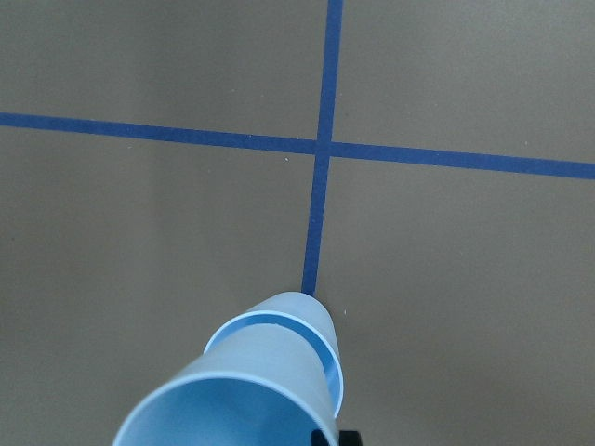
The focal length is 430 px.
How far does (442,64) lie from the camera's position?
0.275 metres

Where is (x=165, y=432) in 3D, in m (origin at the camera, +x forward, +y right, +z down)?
(0.166, -0.051, 0.082)

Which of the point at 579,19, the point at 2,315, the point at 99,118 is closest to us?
the point at 579,19

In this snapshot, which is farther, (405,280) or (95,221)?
(95,221)

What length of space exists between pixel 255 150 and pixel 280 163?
2.0cm

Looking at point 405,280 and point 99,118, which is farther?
point 99,118

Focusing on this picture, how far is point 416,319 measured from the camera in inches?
11.47

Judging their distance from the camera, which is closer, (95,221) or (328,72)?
(328,72)

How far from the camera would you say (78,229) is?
1.059 ft

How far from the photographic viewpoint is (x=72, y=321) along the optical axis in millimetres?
330

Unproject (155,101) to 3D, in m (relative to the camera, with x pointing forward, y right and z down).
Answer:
(0.306, -0.101, -0.085)

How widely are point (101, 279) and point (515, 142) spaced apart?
306 millimetres

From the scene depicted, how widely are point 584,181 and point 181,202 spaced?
0.267m

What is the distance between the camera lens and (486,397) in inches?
11.37

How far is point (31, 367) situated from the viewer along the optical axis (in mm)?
339

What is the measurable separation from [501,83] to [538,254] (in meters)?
0.112

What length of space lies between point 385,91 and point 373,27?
0.042 metres

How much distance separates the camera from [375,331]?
29.6 centimetres

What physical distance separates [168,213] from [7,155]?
136 millimetres

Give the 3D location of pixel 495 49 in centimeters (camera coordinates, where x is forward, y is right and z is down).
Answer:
(27.0, 12.5, -10.9)

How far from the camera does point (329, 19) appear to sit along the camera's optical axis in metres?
0.283

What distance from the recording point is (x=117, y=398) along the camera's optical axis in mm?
330

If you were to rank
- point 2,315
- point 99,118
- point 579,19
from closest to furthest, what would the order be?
point 579,19
point 99,118
point 2,315
